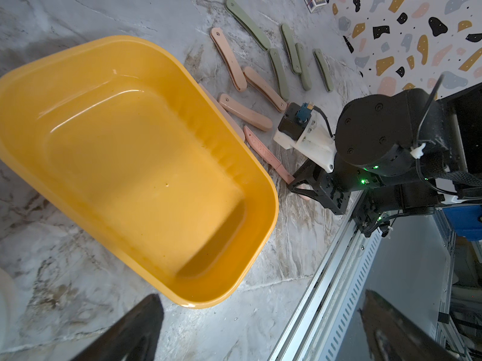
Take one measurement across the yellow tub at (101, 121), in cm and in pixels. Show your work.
True span ≈ 16.3 cm
Edge pixels: (81, 227), (198, 86)
Span in the image = √((198 - 81)² + (227 - 86)²) = 183 px
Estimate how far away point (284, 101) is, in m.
0.382
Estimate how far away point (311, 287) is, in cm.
35.8
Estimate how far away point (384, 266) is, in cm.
50.5
